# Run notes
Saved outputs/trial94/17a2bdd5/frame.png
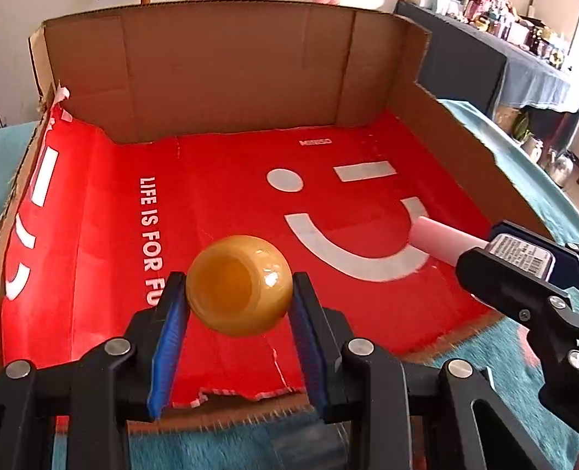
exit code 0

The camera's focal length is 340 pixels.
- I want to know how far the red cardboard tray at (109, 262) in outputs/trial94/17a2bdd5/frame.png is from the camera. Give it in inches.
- approximately 8.1 in
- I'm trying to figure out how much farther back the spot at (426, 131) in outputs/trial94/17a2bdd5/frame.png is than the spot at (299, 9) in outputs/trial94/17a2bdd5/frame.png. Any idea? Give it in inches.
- approximately 2.7 in
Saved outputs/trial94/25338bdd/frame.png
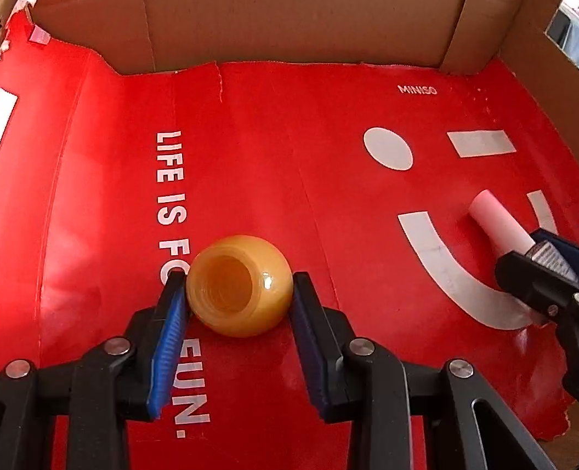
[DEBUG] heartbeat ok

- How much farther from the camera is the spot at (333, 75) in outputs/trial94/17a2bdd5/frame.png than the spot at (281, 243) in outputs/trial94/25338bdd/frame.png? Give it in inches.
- 6.8 in
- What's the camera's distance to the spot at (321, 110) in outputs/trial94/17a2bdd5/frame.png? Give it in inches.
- approximately 13.5 in
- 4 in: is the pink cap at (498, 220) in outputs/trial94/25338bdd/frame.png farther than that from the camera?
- yes
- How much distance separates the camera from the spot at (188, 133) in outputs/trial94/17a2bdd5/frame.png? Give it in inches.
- approximately 12.3 in
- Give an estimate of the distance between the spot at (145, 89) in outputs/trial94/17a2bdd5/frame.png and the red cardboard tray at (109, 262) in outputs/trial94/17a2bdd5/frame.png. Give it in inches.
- approximately 6.3 in
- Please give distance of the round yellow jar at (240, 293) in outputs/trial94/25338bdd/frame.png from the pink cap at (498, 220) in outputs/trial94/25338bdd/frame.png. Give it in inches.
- approximately 5.4 in
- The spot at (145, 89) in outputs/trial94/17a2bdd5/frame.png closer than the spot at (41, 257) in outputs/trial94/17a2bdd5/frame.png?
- no
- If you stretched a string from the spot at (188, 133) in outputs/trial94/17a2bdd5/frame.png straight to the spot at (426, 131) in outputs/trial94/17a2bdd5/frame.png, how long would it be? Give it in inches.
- approximately 9.5 in
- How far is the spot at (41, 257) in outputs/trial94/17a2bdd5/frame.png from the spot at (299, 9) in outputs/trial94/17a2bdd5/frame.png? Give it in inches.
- approximately 11.2 in
